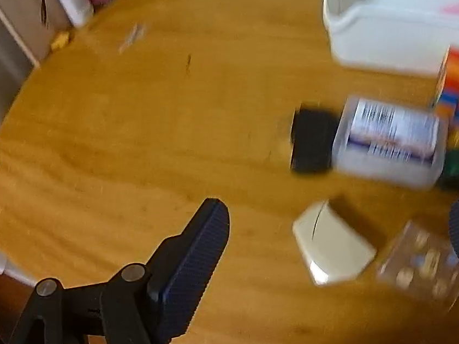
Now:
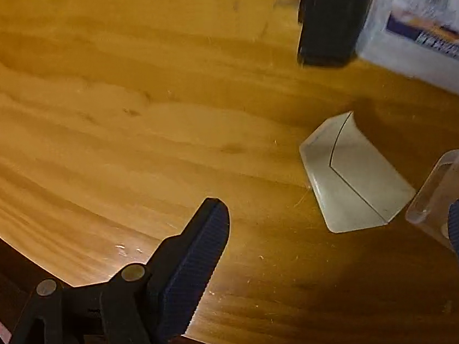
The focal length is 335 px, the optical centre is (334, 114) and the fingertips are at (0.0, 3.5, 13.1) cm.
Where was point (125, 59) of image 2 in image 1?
[170, 171]
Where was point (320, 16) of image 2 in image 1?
[305, 139]
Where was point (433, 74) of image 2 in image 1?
[389, 174]
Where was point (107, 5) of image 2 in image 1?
[152, 131]
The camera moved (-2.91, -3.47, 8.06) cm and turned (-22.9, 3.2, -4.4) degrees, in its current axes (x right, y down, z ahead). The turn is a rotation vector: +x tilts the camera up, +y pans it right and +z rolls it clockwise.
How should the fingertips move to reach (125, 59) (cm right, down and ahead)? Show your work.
In image 1: (170, 171)
Lens distortion: too large to triangulate
Depth ≈ 18.4 cm
Right of the camera ≈ -13.5 cm
Down from the camera ≈ -3.5 cm
From the fingertips = (right, down, depth) - fingertips = (-13.5, -3.5, 18.4) - (0.0, 3.5, 13.1) = (-13.5, -7.0, 5.3) cm
Is that point where the fingertips would close? no
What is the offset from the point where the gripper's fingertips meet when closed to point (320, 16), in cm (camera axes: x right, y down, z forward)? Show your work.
In image 1: (305, 139)
Lens distortion: small
Corrected for the turn = (305, 139) rotated by (22.9, -3.2, 4.4) degrees = (287, -2)
Shift in x = 287 - 320 = -33 px
Pixels from centre = 287 - 334 = -47 px
Depth = (focal length × move right - pixels from centre × move ahead) / shift = (335 × (-2.91) - (-47) × 8.06) / (-33) = (-974.85 - (-378.82)) / (-33) = -596.03 / (-33) = 18.1 cm
Right of the camera = (x - centre x) × depth / focal length = (320 - 334) × 18.1 / 335 = -0.8 cm
Down from the camera = (y - centre y) × depth / focal length = (16 - 114) × 18.1 / 335 = -5.3 cm
From the fingertips = (right, down, depth) - fingertips = (-0.8, -5.3, 18.1) - (0.0, 3.5, 13.1) = (-0.8, -8.8, 5.0) cm
Is that point where the fingertips would close? no
